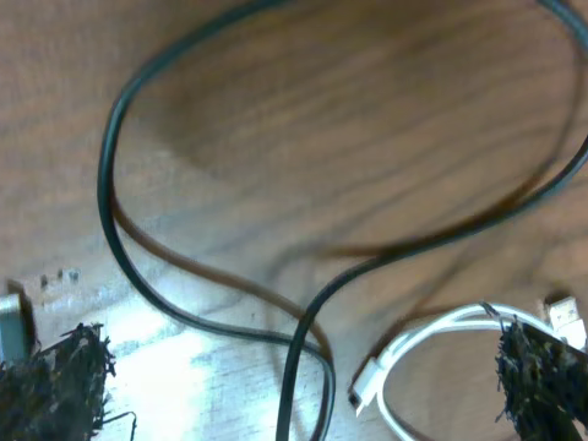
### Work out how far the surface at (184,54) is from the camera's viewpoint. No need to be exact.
6 in

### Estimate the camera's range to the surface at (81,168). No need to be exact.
6 in

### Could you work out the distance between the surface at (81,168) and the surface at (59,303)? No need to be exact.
2 in

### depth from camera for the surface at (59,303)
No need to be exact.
6 in

